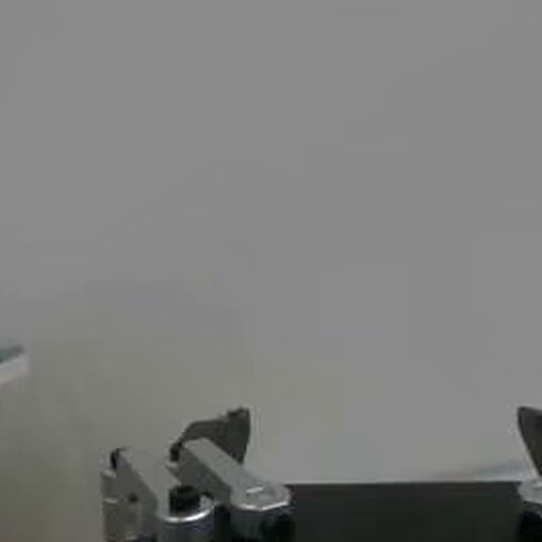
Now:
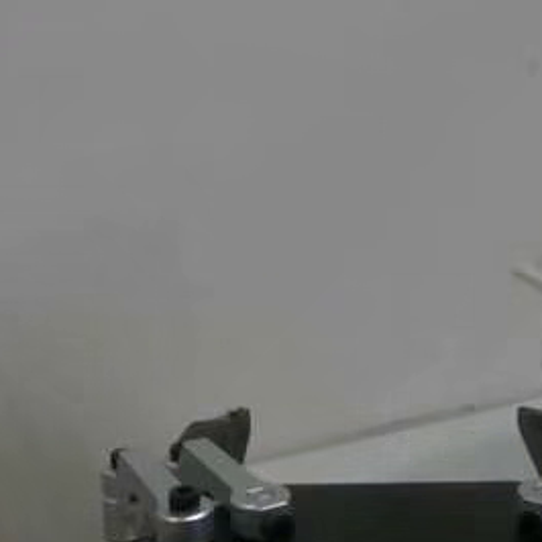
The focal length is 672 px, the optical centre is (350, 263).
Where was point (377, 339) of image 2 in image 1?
[450, 377]
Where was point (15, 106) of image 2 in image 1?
[96, 129]
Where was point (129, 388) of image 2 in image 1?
[193, 414]
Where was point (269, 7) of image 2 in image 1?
[351, 34]
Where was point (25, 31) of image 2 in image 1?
[109, 56]
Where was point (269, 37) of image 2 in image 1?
[350, 64]
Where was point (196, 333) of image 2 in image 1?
[263, 362]
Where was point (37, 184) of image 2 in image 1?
[113, 206]
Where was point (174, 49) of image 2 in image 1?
[253, 75]
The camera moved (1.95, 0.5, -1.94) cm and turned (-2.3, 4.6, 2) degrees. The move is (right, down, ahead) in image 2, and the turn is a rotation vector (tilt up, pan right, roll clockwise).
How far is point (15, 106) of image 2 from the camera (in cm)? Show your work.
Same point in image 1: (96, 129)
Lens distortion: small
Corrected for the turn = (96, 129) rotated by (2.3, -4.6, -2) degrees = (24, 106)
Disparity in x = 24 - 15 = 9 px, too small to triangulate
Estimated depth ≈ 66.5 cm
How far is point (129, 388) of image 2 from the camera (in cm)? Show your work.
Same point in image 1: (193, 414)
Lens distortion: small
Corrected for the turn = (193, 414) rotated by (2.3, -4.6, -2) degrees = (142, 395)
Disparity in x = 142 - 129 = 13 px
Pixels from centre = 142 - 350 = -208 px
Depth = (focal length × move right - pixels from centre × move ahead) / disparity = (672 × 1.95 - (-208) × (-1.94)) / 13 = (1310.4 - 403.52) / 13 = 906.88 / 13 = 69.8 cm
